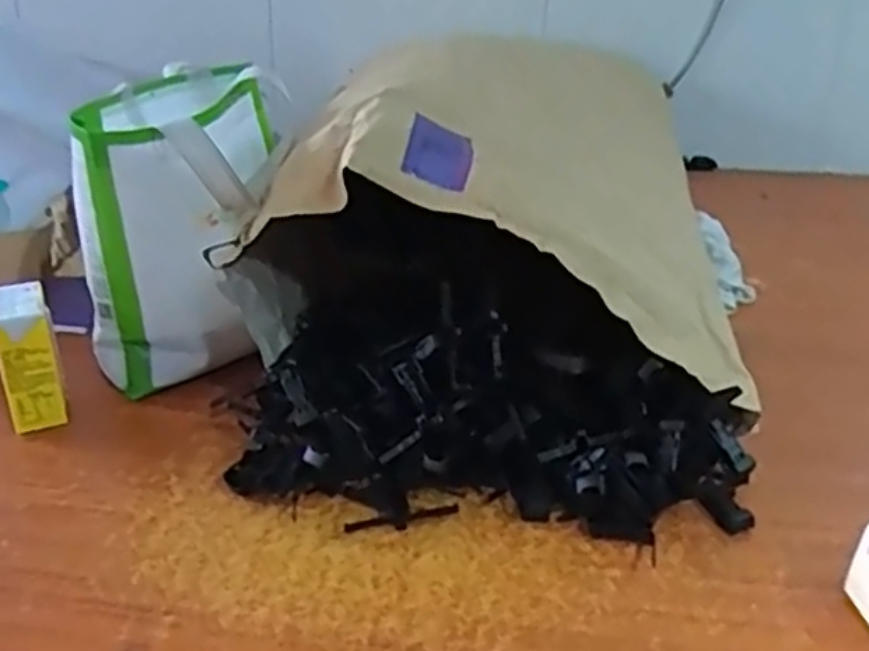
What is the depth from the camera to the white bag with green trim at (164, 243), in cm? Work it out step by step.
Edge pixels: (175, 64), (183, 381)
Actual span across the line of sight ≈ 28.8 cm
Span in the image = √((183 - 175)² + (381 - 64)²) = 317 px
Focal length ≈ 900 px
Distance from the camera = focal length · actual span / span in the image = 900 · 28.8 / 317 = 81.8 cm
